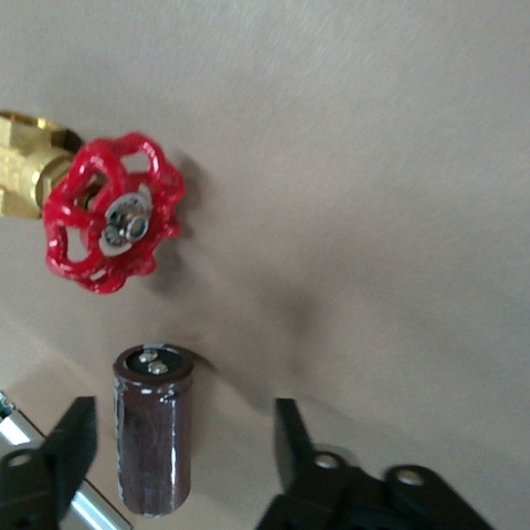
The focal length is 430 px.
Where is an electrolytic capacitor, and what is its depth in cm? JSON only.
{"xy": [152, 431], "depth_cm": 14.9}
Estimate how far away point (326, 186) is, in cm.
13.7
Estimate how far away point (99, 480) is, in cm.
20.9
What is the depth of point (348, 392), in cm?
15.5
